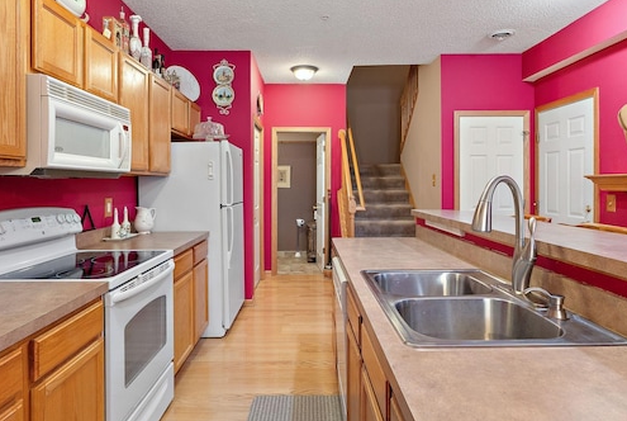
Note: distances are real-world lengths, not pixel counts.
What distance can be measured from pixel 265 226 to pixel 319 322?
6.58ft

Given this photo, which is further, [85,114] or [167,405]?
[167,405]

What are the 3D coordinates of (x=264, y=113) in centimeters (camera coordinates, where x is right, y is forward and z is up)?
(-66, 544, 129)

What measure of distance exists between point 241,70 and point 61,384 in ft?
11.6

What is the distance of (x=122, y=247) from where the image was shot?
252 cm

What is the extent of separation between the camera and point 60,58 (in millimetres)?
1821

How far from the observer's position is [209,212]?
3349 mm

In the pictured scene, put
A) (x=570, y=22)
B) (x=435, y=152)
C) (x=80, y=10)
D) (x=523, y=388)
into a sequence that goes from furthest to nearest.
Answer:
(x=435, y=152) → (x=570, y=22) → (x=80, y=10) → (x=523, y=388)

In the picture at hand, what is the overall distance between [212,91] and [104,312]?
309 cm

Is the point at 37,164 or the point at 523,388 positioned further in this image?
the point at 37,164

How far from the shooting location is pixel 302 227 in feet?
23.6

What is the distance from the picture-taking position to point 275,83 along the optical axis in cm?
546

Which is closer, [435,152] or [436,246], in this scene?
[436,246]

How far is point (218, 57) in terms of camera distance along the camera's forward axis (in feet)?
13.9

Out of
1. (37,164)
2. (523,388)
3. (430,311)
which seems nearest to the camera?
(523,388)

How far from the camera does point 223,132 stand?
13.1ft

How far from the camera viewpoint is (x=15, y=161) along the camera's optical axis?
1615mm

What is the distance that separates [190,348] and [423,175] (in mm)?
3593

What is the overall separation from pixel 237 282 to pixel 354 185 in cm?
299

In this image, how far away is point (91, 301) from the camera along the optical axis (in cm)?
153

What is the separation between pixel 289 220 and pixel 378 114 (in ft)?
8.22

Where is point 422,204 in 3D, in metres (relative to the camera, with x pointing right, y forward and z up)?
(1.39, 5.35, 0.08)

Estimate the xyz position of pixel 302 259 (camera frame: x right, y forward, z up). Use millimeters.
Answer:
(-195, 6863, -799)
